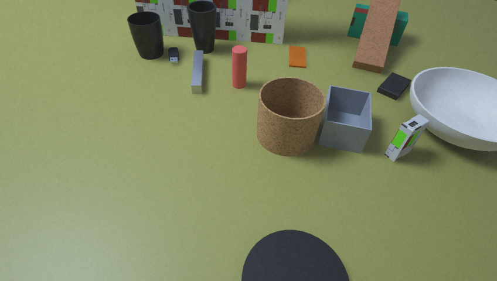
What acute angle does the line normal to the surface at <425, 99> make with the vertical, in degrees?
37
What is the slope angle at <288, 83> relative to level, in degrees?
90
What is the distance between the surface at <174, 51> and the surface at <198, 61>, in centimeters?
5.9
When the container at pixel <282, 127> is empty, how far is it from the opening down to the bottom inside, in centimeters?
5.8
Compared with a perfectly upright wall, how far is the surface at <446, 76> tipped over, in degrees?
21
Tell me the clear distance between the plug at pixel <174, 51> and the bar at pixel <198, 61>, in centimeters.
2.6
